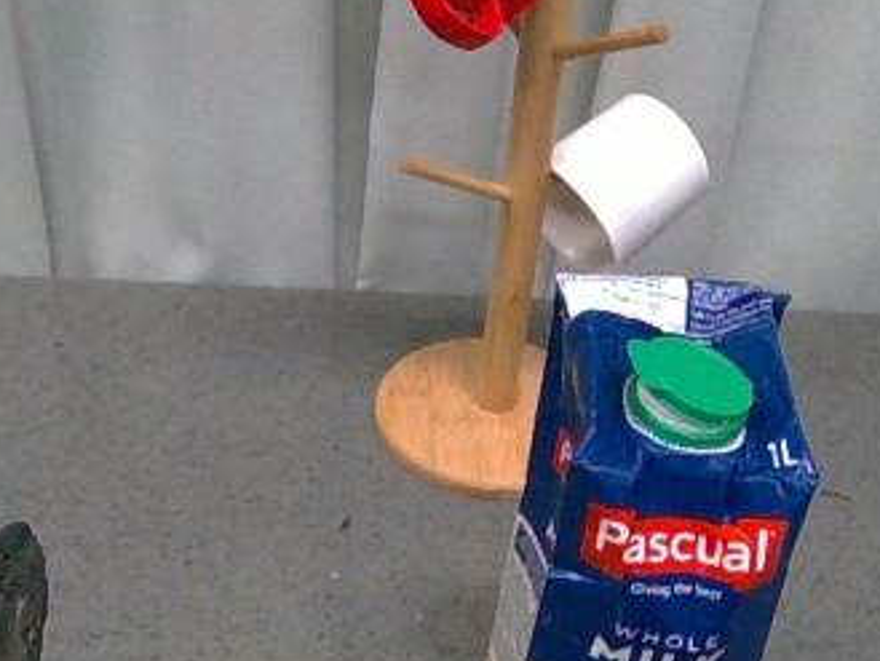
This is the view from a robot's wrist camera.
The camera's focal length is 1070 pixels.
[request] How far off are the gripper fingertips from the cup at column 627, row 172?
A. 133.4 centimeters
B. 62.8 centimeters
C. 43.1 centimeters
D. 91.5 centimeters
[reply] C
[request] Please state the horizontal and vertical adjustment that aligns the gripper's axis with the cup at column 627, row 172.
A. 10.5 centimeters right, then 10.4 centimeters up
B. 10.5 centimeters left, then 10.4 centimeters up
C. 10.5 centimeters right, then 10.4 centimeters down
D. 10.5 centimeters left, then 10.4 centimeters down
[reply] C
